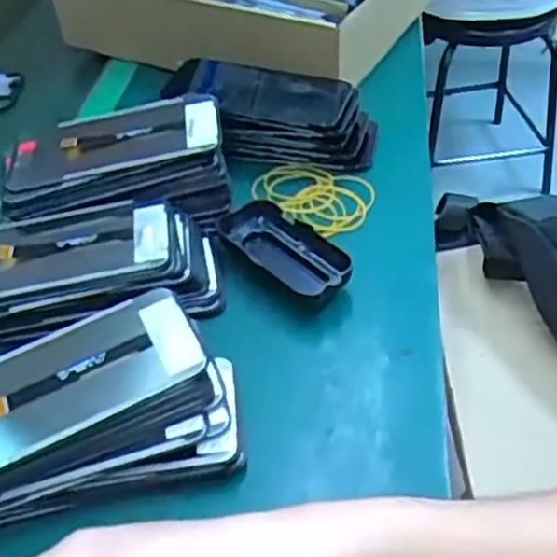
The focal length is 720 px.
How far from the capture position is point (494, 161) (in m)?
1.785

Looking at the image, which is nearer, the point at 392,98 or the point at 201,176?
the point at 201,176

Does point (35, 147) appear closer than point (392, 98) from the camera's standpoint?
Yes

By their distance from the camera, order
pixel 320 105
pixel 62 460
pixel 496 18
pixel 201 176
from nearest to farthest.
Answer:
pixel 62 460 < pixel 201 176 < pixel 320 105 < pixel 496 18

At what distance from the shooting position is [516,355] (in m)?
0.531

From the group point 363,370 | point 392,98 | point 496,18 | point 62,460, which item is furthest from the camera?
point 496,18

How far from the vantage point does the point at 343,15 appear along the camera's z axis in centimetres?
66.1

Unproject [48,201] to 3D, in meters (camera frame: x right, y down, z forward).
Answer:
(-0.166, -0.055, 0.522)

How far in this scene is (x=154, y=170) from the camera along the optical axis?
0.518 metres

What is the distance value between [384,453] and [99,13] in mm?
561

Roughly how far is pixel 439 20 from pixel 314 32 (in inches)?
36.04

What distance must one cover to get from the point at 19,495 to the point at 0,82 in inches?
21.33

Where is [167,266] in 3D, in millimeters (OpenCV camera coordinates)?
(-73, -8, 478)

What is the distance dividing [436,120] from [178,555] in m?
1.893

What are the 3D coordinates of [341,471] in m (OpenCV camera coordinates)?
(0.037, 0.112, 0.424)

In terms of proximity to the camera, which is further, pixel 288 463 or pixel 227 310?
pixel 227 310

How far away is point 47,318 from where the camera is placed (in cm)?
49.3

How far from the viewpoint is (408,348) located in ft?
1.593

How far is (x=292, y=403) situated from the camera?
451mm

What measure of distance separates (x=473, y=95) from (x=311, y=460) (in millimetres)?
1762

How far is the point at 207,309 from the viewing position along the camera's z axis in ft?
1.662

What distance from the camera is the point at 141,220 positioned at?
1.675 feet

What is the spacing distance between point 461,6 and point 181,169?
3.546ft
